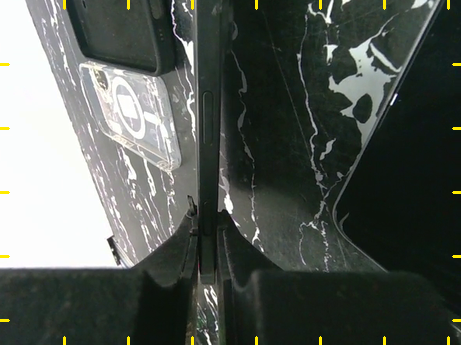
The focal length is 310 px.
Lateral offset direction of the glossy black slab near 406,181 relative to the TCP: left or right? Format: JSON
{"estimate": "right"}

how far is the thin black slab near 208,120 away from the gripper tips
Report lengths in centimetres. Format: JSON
{"estimate_cm": 6.2}

